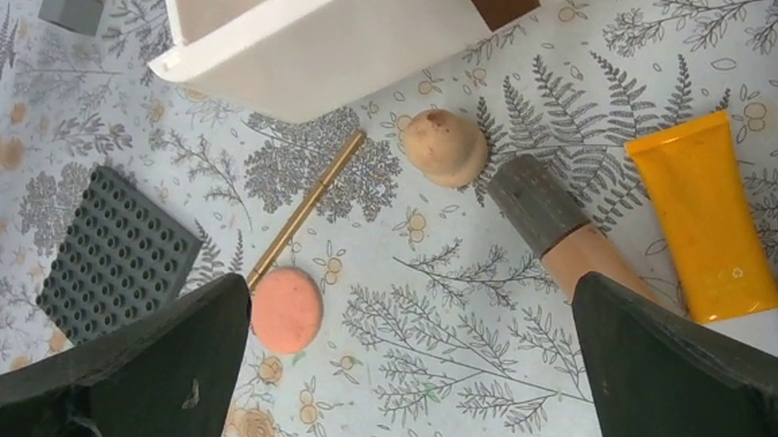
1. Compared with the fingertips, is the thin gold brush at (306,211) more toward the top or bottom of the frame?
top
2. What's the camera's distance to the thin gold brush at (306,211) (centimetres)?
36.9 centimeters
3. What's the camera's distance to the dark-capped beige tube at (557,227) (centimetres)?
27.0 centimeters
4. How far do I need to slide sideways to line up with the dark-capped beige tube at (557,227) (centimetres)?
right: 6.7 centimeters
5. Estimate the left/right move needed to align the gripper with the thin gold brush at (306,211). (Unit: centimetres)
left: 6.7 centimeters
